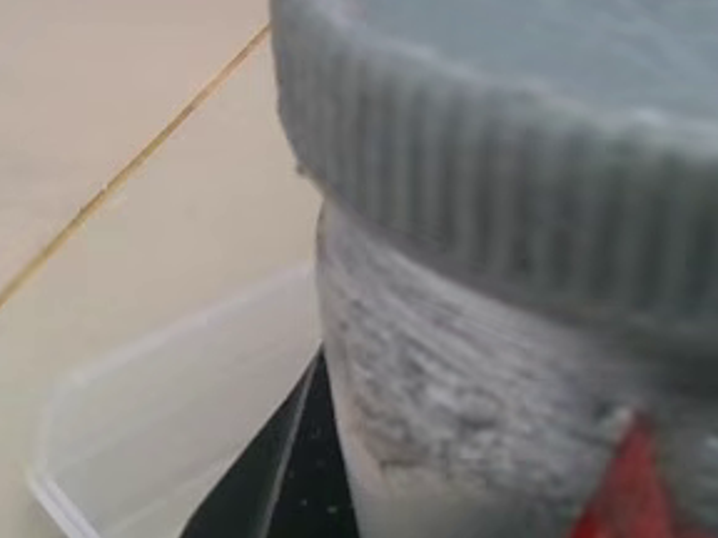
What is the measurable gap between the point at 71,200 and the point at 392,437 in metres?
0.344

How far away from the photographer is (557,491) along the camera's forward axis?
5.4cm

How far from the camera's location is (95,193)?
0.386m

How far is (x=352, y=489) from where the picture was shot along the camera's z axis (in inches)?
2.53

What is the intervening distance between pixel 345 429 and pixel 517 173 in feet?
0.069

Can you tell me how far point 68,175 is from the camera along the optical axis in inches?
15.68

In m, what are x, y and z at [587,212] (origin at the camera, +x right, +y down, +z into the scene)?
(0.012, -0.003, 0.050)

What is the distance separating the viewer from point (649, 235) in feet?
0.160

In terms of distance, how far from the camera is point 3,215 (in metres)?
0.379

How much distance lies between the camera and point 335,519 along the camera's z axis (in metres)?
0.066

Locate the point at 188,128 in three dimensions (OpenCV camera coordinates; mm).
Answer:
(-69, -58, 422)

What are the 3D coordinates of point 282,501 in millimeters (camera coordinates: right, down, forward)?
(-5, 16, 68)

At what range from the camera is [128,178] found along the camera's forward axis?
15.48 inches

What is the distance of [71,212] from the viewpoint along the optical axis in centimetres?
37.6
